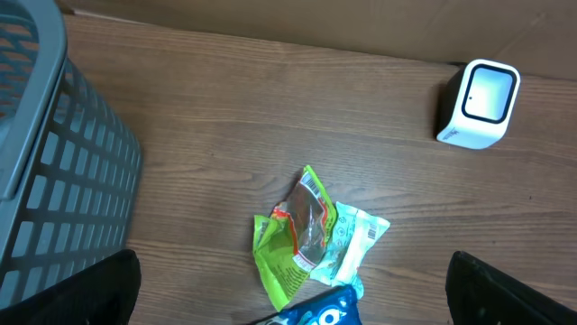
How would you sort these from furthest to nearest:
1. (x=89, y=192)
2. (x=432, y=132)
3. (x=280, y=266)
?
(x=432, y=132)
(x=280, y=266)
(x=89, y=192)

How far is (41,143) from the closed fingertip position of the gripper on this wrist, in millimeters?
220

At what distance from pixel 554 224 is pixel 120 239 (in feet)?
2.29

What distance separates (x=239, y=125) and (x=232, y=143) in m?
0.04

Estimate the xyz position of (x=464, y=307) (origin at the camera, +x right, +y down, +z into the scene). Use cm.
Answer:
(4.2, 3.5, 7.0)

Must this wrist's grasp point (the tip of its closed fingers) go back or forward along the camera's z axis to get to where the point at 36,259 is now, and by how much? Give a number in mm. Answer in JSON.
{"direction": "forward", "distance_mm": 146}

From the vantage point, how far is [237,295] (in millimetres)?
438

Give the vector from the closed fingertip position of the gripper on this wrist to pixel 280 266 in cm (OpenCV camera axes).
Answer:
(-1.2, 10.9, 30.9)

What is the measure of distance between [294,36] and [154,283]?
0.52 m

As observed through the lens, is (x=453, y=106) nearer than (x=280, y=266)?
No

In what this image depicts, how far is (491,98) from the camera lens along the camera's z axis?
45.7 centimetres

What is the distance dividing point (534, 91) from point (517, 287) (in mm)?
660

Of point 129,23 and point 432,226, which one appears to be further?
point 129,23

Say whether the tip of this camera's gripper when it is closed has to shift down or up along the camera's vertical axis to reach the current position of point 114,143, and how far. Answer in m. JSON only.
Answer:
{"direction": "up", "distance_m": 0.059}

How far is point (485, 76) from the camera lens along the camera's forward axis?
1.490 feet

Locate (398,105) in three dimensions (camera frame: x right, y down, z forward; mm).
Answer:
(195, -106, 530)

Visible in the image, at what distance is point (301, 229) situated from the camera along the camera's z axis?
409 mm

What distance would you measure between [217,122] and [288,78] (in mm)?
151

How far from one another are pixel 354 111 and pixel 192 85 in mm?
292

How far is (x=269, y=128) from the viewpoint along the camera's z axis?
1.657ft

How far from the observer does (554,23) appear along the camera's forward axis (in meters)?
0.45

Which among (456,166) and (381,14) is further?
(456,166)

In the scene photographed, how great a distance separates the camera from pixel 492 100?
457 millimetres

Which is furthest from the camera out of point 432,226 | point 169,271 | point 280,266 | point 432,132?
point 432,132

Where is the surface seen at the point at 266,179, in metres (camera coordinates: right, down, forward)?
(-0.039, 0.026, 0.483)

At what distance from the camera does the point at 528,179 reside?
1.665 ft

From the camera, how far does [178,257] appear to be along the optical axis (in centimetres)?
44.6
